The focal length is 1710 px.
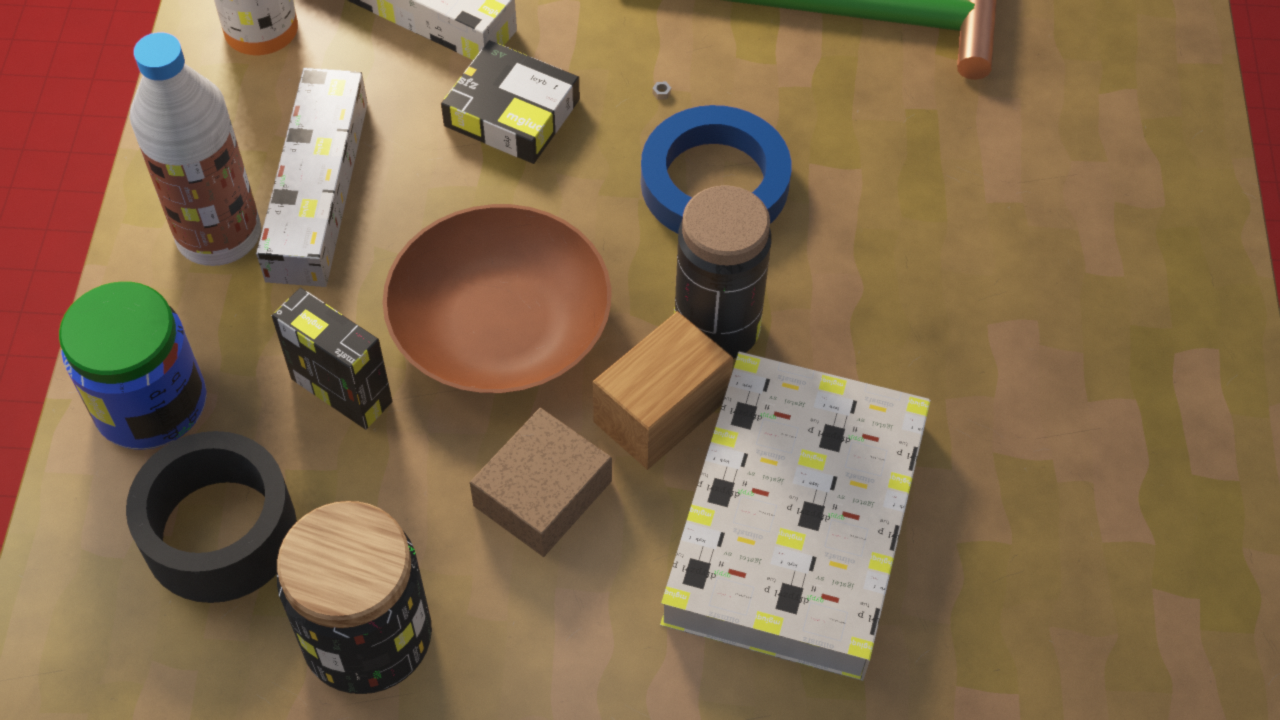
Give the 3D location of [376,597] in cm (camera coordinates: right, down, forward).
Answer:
(-15.3, 13.8, 99.6)

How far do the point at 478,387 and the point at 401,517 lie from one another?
0.104m

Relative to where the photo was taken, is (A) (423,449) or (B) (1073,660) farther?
(A) (423,449)

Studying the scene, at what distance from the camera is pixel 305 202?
49.09 inches

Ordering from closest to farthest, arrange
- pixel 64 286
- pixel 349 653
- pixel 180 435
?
1. pixel 349 653
2. pixel 180 435
3. pixel 64 286

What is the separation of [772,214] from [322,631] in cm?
47.8

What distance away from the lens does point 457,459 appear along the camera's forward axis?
3.861ft

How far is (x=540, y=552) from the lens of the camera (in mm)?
1134

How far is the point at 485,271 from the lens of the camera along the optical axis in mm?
1256

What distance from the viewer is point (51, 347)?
6.476 ft

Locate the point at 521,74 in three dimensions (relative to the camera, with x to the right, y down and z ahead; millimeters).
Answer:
(-92, -221, 1326)

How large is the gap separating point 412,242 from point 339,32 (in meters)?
0.248

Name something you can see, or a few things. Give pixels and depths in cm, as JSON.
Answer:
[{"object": "book", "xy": [797, 516], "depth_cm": 111.7}]

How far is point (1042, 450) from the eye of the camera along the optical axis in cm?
118.5

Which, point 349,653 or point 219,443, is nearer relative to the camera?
point 349,653

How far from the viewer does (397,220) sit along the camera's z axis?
1.285m

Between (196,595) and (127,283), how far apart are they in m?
0.211

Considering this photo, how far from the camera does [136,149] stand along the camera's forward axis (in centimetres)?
131.9
